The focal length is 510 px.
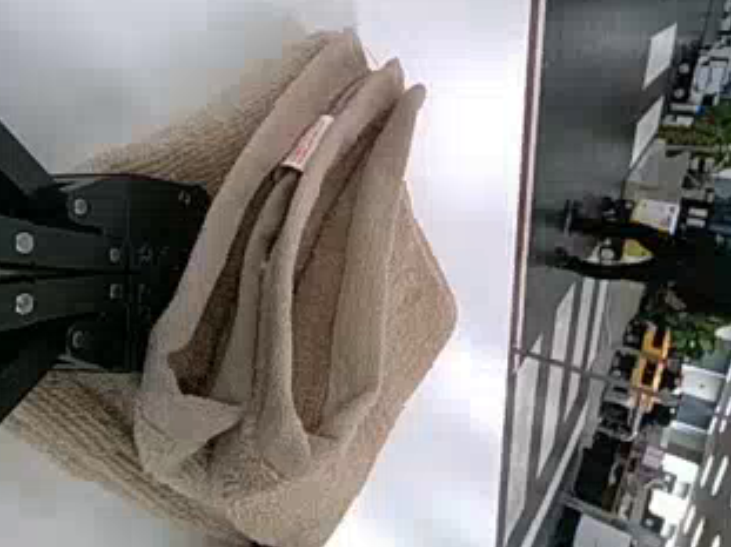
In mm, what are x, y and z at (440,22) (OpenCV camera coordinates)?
(47, -155, 310)

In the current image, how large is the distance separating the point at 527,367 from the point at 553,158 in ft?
5.44

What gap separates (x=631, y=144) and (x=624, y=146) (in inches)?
15.65

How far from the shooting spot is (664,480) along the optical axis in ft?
30.53

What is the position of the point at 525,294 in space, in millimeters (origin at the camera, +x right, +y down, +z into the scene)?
(1140, 150, 3541)

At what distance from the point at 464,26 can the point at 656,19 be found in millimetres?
6442

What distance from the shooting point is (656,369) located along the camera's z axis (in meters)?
7.71

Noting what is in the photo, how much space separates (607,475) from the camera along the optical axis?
26.930 feet

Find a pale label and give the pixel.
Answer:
[306, 142]

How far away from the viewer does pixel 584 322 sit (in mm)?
5601

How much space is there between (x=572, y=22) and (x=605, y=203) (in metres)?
2.59

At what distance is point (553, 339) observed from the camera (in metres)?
4.57

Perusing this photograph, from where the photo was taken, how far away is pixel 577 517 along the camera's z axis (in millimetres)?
7610

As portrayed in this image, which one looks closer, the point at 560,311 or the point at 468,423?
the point at 468,423

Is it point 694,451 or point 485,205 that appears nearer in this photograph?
point 485,205

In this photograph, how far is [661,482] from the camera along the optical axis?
30.541ft

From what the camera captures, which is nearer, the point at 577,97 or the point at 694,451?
the point at 577,97

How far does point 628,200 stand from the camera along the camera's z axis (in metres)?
5.49
